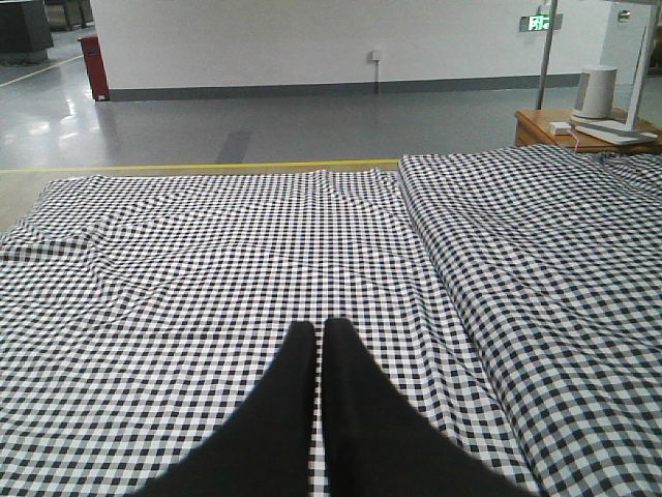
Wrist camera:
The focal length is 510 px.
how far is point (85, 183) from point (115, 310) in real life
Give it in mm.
They're about 717 mm apart.
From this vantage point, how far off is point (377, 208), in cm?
About 125.3 cm.
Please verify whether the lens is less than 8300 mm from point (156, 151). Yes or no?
Yes
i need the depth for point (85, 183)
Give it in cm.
Somewhere near 149.3 cm.
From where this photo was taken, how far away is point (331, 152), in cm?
Its depth is about 324.0 cm.
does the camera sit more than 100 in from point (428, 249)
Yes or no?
No
